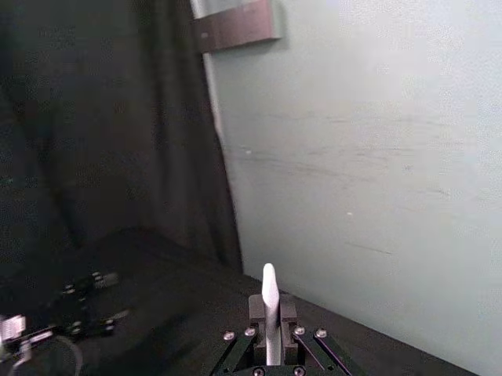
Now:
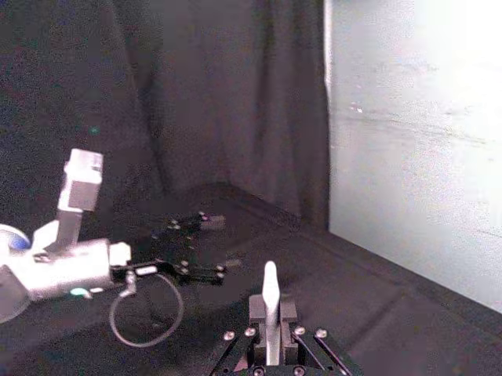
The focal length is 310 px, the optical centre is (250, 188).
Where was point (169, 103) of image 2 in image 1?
[69, 162]
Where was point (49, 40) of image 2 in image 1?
out of view
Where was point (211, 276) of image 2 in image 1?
[101, 330]
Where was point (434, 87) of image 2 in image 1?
[297, 133]
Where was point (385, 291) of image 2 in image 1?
hidden
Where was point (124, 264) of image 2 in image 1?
[18, 336]
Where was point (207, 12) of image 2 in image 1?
[98, 79]
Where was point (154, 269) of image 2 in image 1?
[50, 334]
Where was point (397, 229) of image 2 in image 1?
[293, 249]
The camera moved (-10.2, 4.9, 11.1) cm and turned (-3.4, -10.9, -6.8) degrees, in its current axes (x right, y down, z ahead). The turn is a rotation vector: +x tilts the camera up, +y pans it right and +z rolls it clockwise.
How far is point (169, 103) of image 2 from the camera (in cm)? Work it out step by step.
In image 1: (69, 162)
Lens distortion: small
With the camera's turn undone = (69, 162) rotated by (3.4, 10.9, 6.8) degrees = (145, 130)
Shift in y = 130 − 103 = 27 px
Pixels from centre = 130 − 188 = -58 px
Depth = (focal length × move down − pixels from centre × move ahead) ÷ shift = (310 × 4.9 − (-58) × 11.1) ÷ 27 = (1519 − (-643.8)) ÷ 27 = 2162.8 ÷ 27 = 80.1 cm
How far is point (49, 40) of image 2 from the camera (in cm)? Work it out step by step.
In image 1: out of view, so can't triangulate
Estimated depth ≈ 62.8 cm
